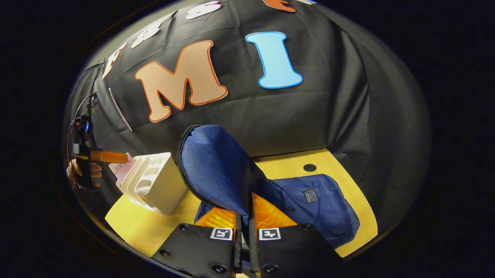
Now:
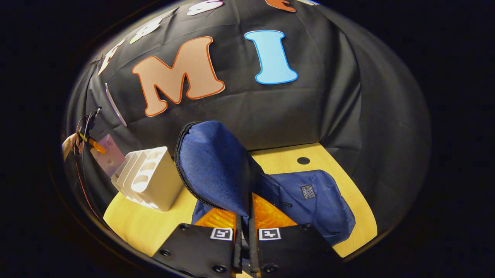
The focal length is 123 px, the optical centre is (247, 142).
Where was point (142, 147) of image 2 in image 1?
[148, 152]
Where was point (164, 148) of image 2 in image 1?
[168, 154]
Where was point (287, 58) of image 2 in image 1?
[290, 60]
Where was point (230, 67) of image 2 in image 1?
[232, 71]
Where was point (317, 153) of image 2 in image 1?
[324, 160]
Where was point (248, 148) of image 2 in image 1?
[252, 154]
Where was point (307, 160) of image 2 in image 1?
[313, 167]
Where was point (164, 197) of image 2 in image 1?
[167, 202]
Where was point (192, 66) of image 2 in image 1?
[194, 71]
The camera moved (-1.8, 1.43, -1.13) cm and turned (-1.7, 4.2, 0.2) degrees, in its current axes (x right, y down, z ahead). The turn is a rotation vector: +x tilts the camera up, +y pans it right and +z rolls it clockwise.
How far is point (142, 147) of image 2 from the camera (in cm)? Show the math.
Match in image 1: (148, 152)
Lens distortion: too large to triangulate
Estimated depth ≈ 53.9 cm
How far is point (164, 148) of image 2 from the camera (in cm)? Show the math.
Match in image 1: (168, 154)
Lens distortion: too large to triangulate
Estimated depth ≈ 41.1 cm
